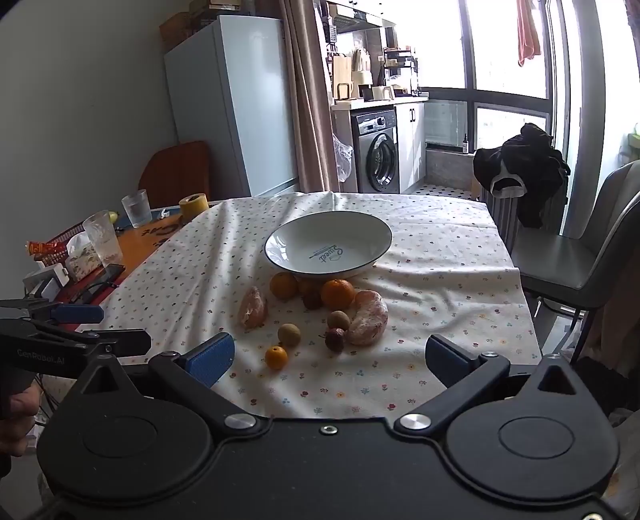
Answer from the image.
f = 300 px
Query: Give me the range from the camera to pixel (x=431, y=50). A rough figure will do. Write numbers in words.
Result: Eighty-eight inches
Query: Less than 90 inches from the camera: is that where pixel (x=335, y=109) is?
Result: Yes
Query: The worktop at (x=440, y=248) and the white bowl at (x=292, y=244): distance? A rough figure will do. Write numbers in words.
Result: Ten inches
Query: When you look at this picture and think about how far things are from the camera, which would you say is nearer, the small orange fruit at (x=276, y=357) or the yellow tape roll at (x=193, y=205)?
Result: The small orange fruit
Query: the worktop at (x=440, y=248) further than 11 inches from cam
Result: Yes
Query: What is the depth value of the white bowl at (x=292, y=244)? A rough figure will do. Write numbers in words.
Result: Twenty inches
